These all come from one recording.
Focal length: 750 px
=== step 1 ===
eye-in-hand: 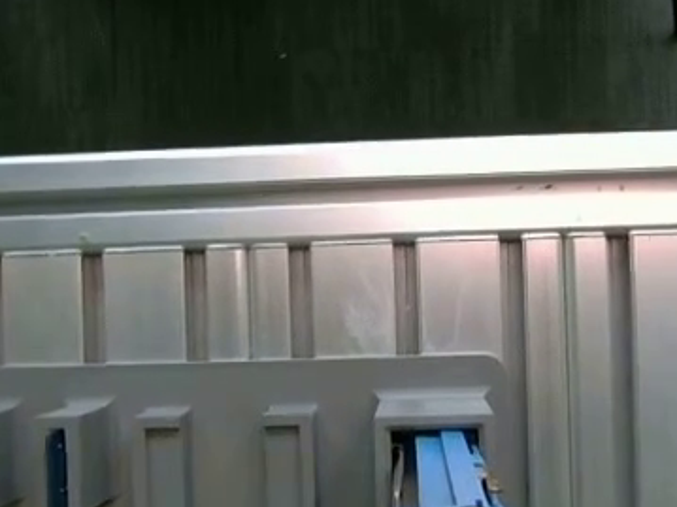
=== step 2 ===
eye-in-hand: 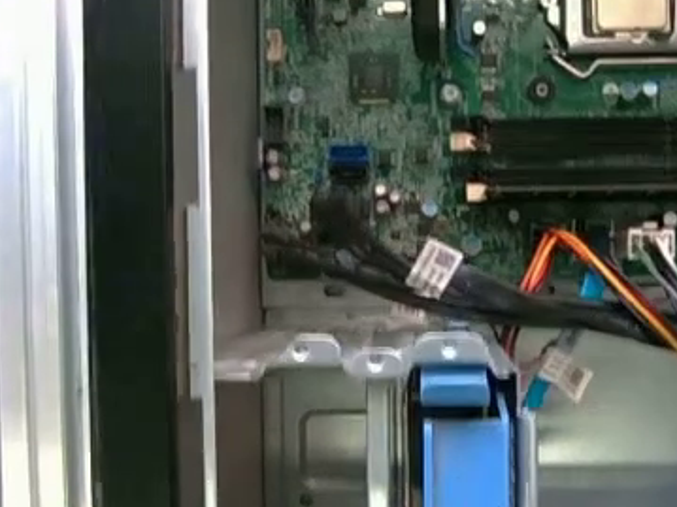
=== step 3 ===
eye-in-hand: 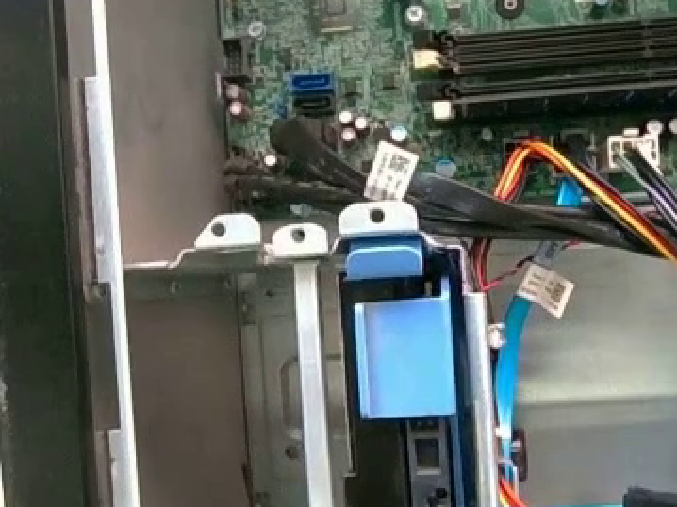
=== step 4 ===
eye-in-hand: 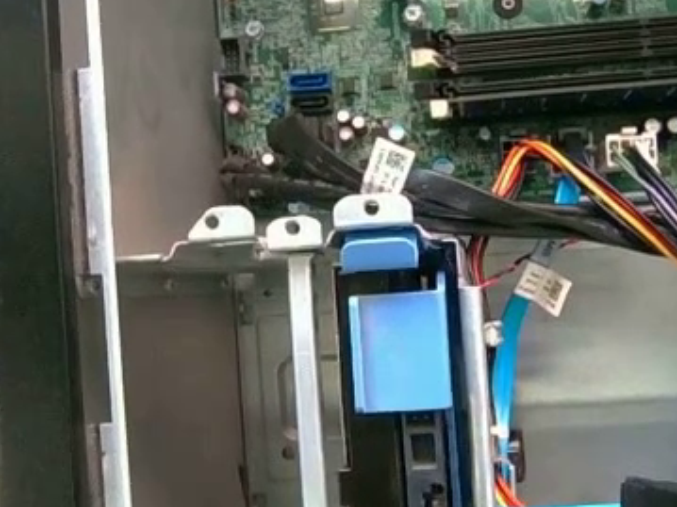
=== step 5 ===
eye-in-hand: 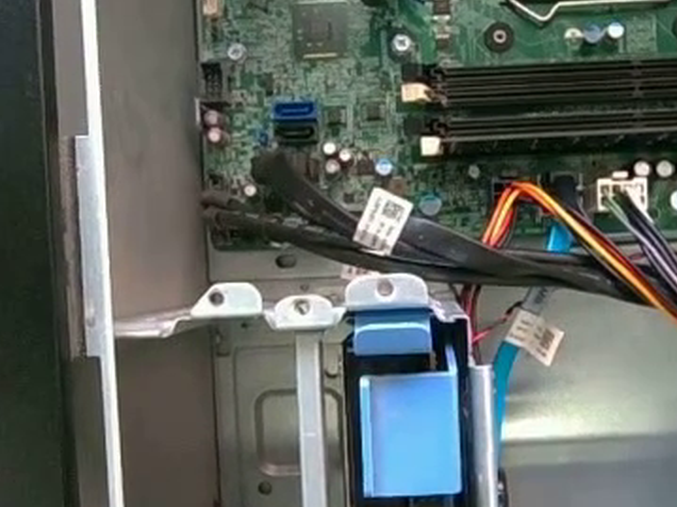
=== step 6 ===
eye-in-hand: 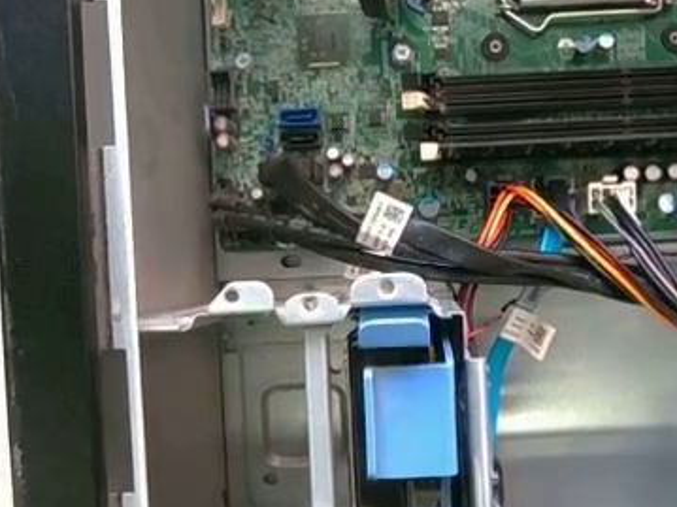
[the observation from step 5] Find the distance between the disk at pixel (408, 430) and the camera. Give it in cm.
15.8 centimetres from the camera.

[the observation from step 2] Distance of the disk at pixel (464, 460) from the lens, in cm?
Estimated at 17.8 centimetres.

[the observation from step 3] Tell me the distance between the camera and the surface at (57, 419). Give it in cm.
It's roughly 15.9 centimetres from the lens.

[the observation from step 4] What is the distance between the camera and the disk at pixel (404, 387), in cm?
About 16.3 centimetres from the camera.

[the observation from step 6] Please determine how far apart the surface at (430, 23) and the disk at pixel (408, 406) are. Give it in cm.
Approximately 19.2 centimetres.

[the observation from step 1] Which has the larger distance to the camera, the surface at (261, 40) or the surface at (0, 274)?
It would be the surface at (261, 40).

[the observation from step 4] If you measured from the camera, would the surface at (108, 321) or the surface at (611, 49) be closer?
The closer one is the surface at (108, 321).

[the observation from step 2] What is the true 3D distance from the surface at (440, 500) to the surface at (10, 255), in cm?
I'd say 26.2 centimetres.

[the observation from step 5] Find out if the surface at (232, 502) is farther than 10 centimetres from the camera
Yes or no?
Yes.

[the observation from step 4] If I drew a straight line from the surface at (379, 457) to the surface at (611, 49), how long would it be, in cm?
roughly 19.8 centimetres

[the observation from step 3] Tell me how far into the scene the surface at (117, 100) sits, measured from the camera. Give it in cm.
22.0 centimetres from the camera.

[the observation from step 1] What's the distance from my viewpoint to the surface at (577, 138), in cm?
Around 27.4 centimetres.

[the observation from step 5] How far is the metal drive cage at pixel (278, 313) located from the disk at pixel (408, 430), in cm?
Best guess: 3.7 centimetres.

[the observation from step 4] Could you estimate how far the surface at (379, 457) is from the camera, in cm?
16.7 centimetres, roughly.

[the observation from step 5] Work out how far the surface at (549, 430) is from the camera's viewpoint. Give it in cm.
About 30.7 centimetres from the camera.

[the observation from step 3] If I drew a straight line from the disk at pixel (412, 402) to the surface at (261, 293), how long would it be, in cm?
They're about 17.3 centimetres apart.

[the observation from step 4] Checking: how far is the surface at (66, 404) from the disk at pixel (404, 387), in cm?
Roughly 7.0 centimetres.

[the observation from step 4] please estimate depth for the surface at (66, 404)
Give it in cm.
15.7 centimetres from the camera.

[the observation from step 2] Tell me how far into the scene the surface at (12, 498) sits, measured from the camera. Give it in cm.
36.1 centimetres.

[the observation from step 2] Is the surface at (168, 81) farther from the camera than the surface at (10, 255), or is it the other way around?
The surface at (10, 255) is deeper.

